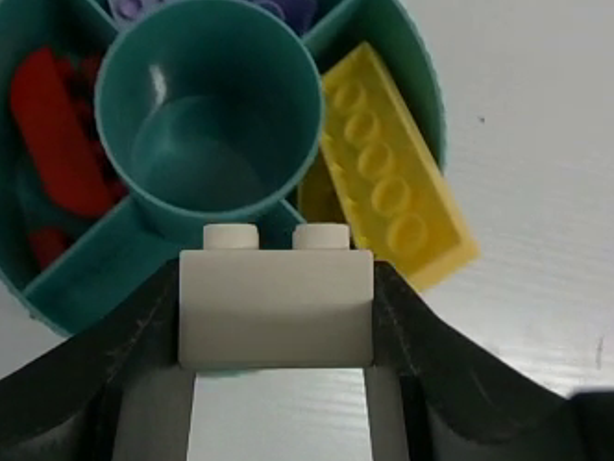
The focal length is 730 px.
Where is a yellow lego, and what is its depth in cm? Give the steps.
Location: (400, 208)
Opposite edges: (337, 194), (426, 149)
Size in pixels = sqrt((426 - 337)^2 + (194 - 149)^2) = 100 px
Actual size: about 3.2 cm
Distance = focal length * actual size / size in pixels = 730 * 3.2 / 100 = 23.4 cm
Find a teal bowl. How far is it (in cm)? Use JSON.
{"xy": [54, 8], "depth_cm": 24.5}
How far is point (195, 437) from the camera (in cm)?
29.3
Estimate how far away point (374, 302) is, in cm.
12.0
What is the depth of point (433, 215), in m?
0.210
